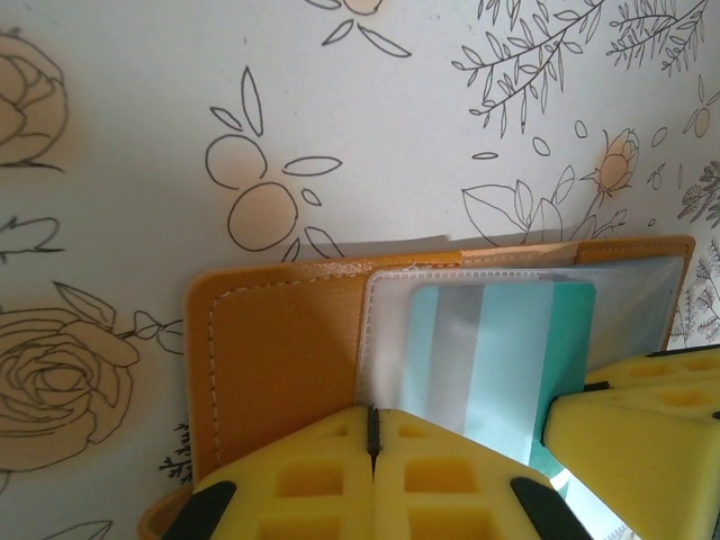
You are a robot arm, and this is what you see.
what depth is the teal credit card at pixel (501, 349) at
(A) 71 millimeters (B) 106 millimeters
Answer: B
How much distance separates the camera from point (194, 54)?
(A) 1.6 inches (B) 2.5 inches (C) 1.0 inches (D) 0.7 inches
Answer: B
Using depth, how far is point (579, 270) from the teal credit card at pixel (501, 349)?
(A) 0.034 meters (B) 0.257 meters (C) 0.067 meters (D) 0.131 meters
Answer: A
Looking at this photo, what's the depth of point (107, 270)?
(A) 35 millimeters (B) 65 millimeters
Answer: B
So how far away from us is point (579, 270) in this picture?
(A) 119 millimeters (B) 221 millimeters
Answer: A
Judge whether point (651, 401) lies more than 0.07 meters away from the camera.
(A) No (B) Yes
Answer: B
